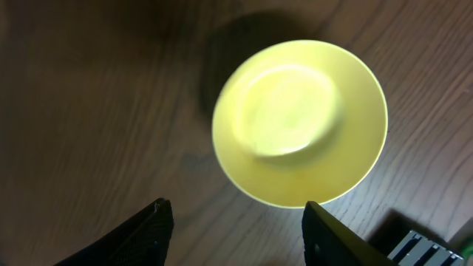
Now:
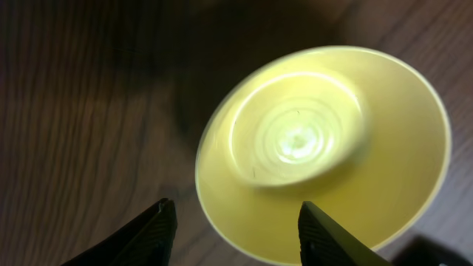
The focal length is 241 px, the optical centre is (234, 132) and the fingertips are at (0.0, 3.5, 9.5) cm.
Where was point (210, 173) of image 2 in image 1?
[222, 144]
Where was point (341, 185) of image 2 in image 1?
[324, 154]
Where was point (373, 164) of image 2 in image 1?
[346, 136]
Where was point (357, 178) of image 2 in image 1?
[335, 148]
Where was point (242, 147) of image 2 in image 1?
[247, 125]
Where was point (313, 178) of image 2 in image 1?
[303, 149]
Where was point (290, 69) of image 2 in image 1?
[281, 62]
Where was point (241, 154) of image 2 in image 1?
[246, 131]
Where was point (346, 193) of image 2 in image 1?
[327, 160]
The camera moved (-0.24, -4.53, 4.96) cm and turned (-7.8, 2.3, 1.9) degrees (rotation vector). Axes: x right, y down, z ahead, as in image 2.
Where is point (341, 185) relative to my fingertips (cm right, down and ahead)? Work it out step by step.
Same point in image 1: (324, 154)
Lens distortion: small
With the camera's turn undone = (324, 154) rotated by (7.8, -2.3, -1.9) degrees = (313, 118)
Shift in y = 118 - 185 = -67 px
Pixels from centre = 118 - 132 = -14 px
Depth = (focal length * move down - pixels from centre * move ahead) / shift = (241 * (-4.53) - (-14) * 4.96) / (-67) = (-1091.73 - (-69.44)) / (-67) = -1022.29 / (-67) = 15.3 cm
Right of the camera = (x - centre x) * depth / focal length = (341 - 234) * 15.3 / 241 = 6.8 cm
Down from the camera = (y - centre y) * depth / focal length = (185 - 132) * 15.3 / 241 = 3.4 cm
From the fingertips = (right, down, depth) - fingertips = (6.8, 3.4, 15.3) - (0.0, 3.5, 9.5) = (6.8, -0.1, 5.8) cm
Between the fingers? no
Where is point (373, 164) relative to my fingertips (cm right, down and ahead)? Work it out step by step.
Same point in image 1: (346, 136)
Lens distortion: small
With the camera's turn undone = (346, 136) rotated by (7.8, -2.3, -1.9) degrees = (335, 100)
Shift in y = 100 - 164 = -64 px
Pixels from centre = 100 - 132 = -32 px
Depth = (focal length * move down - pixels from centre * move ahead) / shift = (241 * (-4.53) - (-32) * 4.96) / (-64) = (-1091.73 - (-158.72)) / (-64) = -933.01 / (-64) = 14.6 cm
Right of the camera ~ 8.6 cm
Down from the camera ~ 2.0 cm
From the fingertips = (right, down, depth) - fingertips = (8.6, 2.0, 14.6) - (0.0, 3.5, 9.5) = (8.6, -1.5, 5.1) cm
Between the fingers? no
